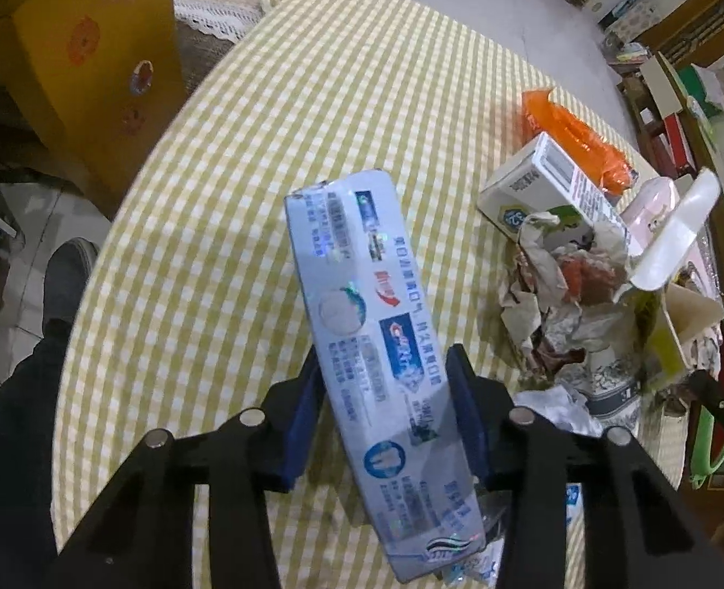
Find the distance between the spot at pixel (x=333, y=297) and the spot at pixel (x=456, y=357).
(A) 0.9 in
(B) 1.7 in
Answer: B
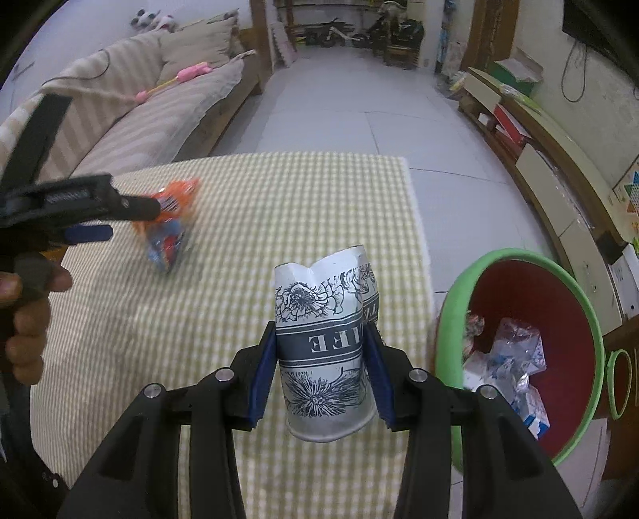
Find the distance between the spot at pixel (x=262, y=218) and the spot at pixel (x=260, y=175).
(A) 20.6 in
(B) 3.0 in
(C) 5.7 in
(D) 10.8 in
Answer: B
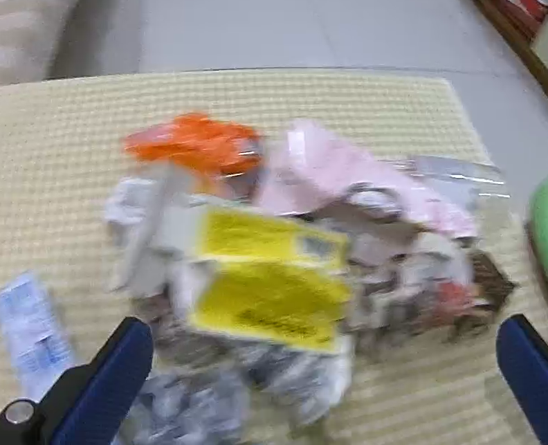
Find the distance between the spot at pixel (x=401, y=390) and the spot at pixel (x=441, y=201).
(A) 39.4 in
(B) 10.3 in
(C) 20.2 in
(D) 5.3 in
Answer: D
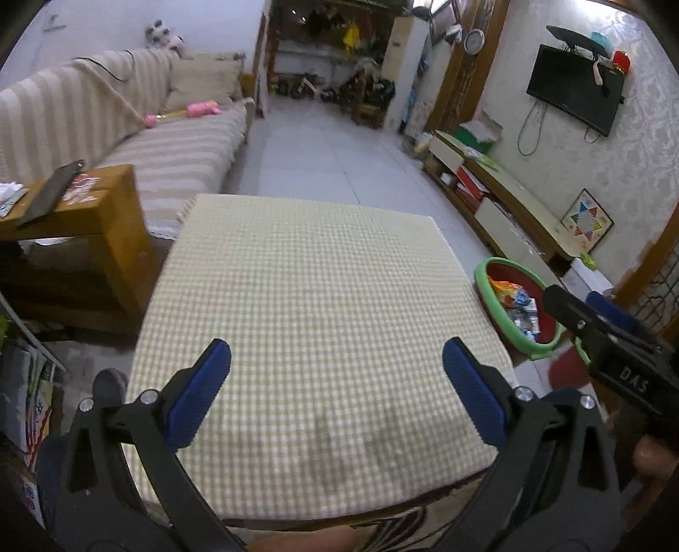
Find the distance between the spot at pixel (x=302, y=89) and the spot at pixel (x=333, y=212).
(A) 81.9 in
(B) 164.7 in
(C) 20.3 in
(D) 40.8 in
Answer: B
